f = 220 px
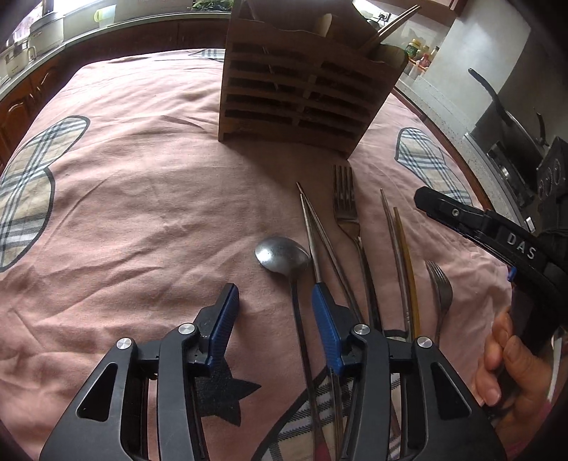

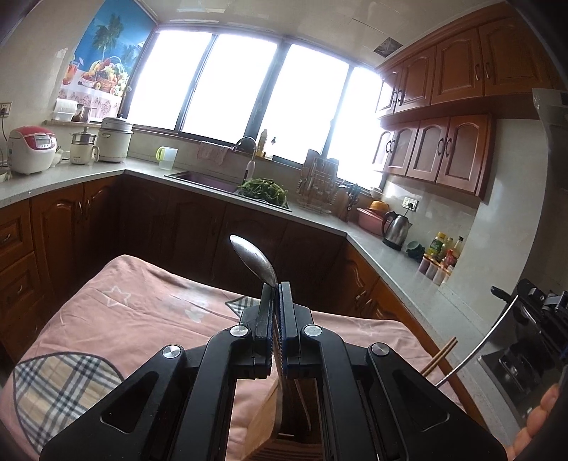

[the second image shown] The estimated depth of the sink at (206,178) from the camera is 1.545 m.
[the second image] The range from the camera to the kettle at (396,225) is 1.285 m.
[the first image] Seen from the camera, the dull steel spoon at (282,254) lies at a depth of 0.142 m.
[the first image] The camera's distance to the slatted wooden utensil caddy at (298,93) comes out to 0.154 m.
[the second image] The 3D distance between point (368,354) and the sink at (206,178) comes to 1.638 m.
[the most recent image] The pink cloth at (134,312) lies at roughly 0.312 m from the camera.
